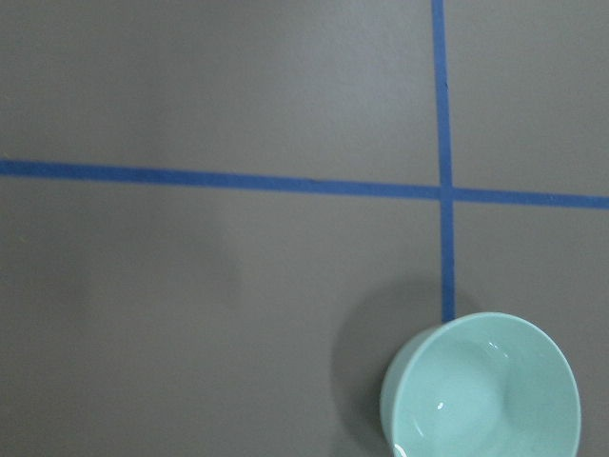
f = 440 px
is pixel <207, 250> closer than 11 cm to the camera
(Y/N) N
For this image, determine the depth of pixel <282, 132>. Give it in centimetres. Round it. 29
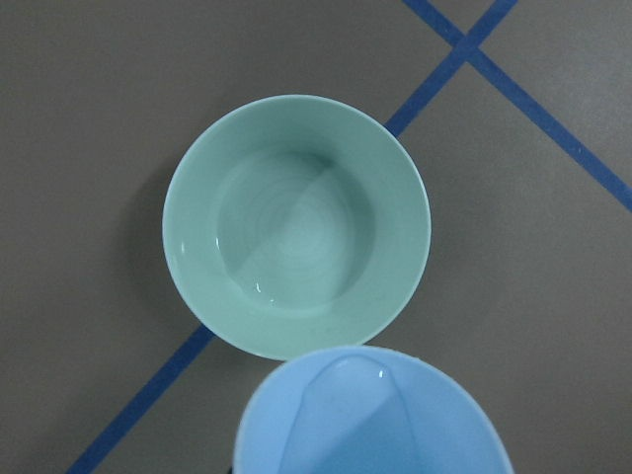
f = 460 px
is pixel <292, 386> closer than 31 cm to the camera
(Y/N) Y
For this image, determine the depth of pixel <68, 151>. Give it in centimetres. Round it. 24
